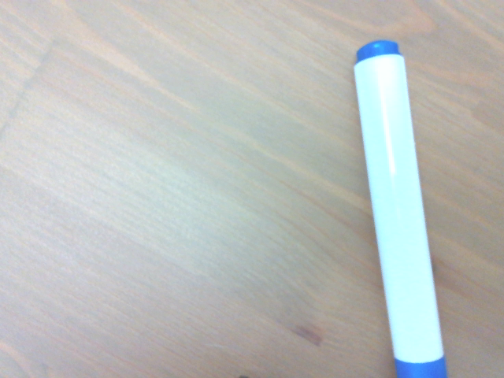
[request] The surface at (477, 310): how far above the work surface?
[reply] about 0.0 centimetres
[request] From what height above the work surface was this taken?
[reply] about 15.3 centimetres
